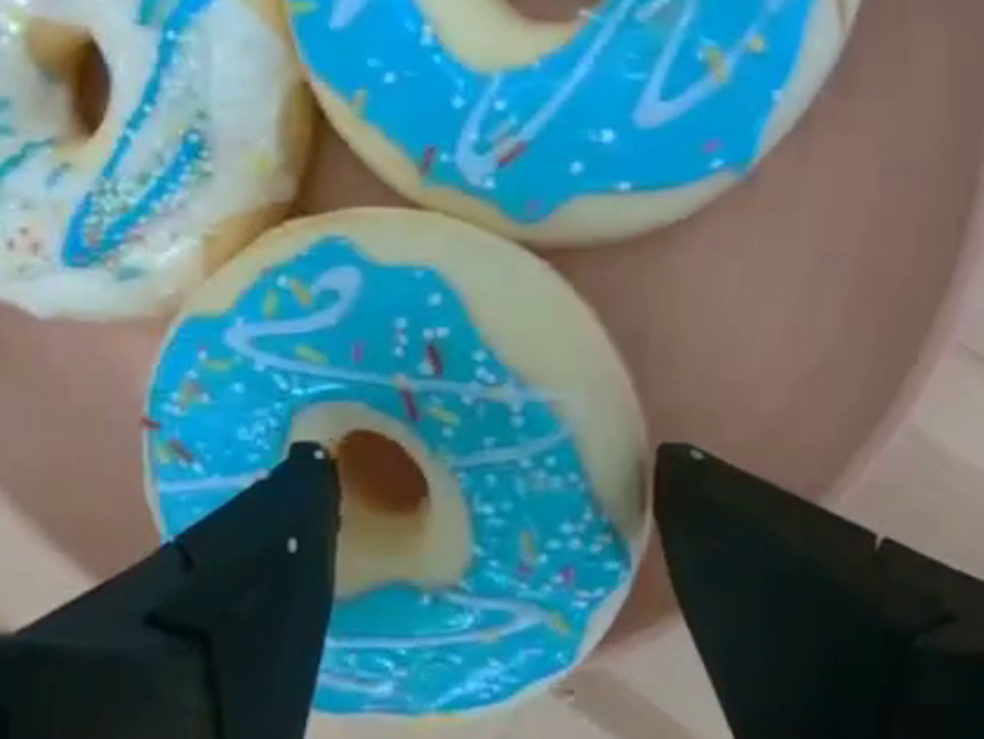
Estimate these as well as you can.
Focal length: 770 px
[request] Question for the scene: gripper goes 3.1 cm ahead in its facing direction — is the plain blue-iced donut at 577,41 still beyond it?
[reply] No.
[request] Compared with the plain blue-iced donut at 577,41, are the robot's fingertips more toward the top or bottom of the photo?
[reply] Bottom.
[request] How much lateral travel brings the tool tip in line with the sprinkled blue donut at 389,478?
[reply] 1.5 cm left.
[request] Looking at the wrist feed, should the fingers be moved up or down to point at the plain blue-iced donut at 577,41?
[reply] Up.
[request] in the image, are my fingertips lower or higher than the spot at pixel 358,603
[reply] Higher.
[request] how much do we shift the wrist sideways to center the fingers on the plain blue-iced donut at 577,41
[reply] 1.0 cm right.
